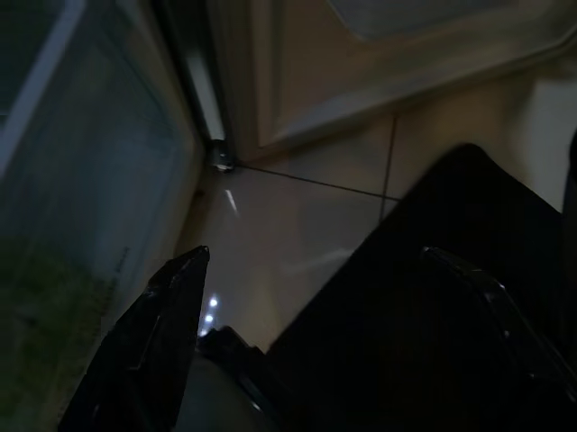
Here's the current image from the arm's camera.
depth of the spot at pixel column 134, row 161: 14.6 inches
shallower of the spot at pixel column 21, row 284 and the spot at pixel column 400, row 76: The spot at pixel column 21, row 284
the spot at pixel column 143, row 21 distance to camera: 10.7 inches
the spot at pixel column 56, row 158 vs the spot at pixel column 166, row 130 farther: The spot at pixel column 166, row 130
depth of the spot at pixel column 550, row 354: 2.6 inches
line length the spot at pixel column 21, row 284 to the spot at pixel column 56, row 158: 3.7 inches
Euclidean distance the spot at pixel column 166, row 130 to the spot at pixel column 134, row 161: 2.2 inches
